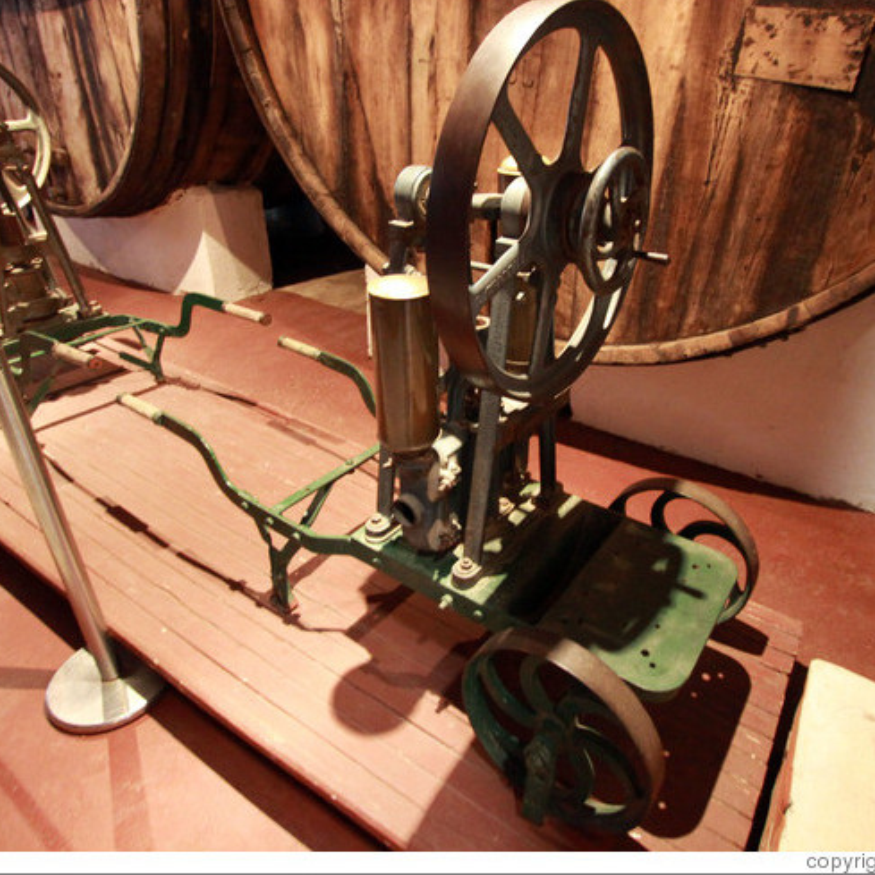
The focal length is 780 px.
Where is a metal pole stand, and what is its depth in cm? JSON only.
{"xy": [95, 662], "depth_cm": 188.0}
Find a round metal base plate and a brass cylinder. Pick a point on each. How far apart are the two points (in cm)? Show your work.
Round metal base plate: at (97, 695), depth ~ 184.7 cm
Brass cylinder: at (405, 362), depth ~ 151.7 cm
Offset across the image ~ 109.0 cm
Depth offset = 184.7 - 151.7 = 33.0 cm
Straight-line distance = sqrt(offset across the image**2 + depth offset**2) = sqrt(109.0**2 + 33.0**2) = 113.9 cm
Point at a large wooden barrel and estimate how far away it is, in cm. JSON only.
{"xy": [739, 49], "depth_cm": 190.0}
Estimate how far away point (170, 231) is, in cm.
403.8
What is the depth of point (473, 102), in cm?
120.0
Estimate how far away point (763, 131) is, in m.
1.95
